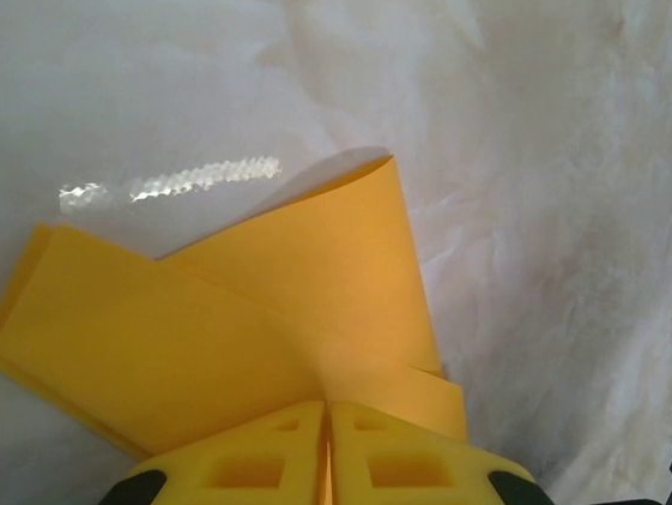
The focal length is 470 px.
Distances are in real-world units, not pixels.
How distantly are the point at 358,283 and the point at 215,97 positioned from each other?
0.044 meters

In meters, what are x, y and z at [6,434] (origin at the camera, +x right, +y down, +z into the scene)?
(-0.043, 0.024, 0.060)

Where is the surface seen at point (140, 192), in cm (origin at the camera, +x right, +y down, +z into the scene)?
(-2.8, -0.9, 6.7)

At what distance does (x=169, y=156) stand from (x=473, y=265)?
83 millimetres

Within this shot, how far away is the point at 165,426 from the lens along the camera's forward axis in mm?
72

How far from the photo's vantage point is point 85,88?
0.198ft

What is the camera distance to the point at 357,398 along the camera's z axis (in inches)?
3.80

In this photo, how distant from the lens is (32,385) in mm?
61

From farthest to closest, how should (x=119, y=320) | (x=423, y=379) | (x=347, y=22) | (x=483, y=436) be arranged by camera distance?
(x=483, y=436), (x=423, y=379), (x=347, y=22), (x=119, y=320)

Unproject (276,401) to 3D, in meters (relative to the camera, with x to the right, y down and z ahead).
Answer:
(-0.011, 0.027, 0.084)

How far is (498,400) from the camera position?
5.52 inches

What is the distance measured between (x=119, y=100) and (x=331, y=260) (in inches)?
1.75

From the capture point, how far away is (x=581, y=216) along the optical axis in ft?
0.527

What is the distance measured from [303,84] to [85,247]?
0.045 meters

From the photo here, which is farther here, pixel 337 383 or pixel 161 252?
pixel 337 383

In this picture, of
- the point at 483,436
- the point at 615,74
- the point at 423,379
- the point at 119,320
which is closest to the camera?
the point at 119,320

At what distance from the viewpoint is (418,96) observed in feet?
0.334

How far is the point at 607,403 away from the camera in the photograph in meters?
0.198

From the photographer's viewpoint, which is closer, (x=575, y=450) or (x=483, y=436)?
(x=483, y=436)

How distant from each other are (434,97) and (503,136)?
0.030 meters

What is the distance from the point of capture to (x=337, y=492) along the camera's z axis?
61 millimetres

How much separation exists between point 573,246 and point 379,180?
96 millimetres
